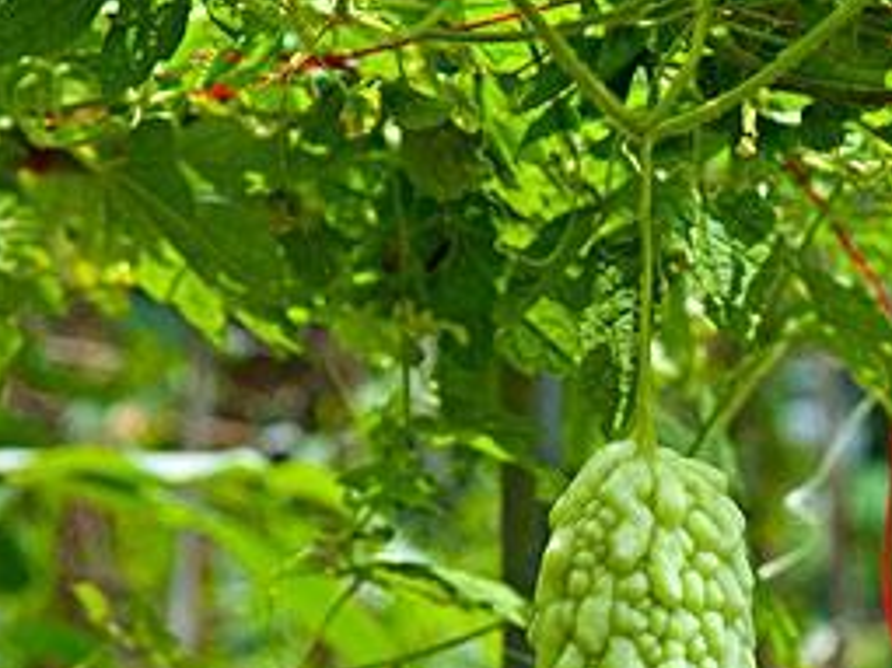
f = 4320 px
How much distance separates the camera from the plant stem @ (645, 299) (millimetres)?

1218 millimetres

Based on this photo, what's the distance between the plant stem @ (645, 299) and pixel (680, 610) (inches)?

3.6 inches

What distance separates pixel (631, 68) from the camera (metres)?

1.399 metres

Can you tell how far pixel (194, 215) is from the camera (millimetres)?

1557 millimetres

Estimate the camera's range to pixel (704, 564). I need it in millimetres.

1203 millimetres

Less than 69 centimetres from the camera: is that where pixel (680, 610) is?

no

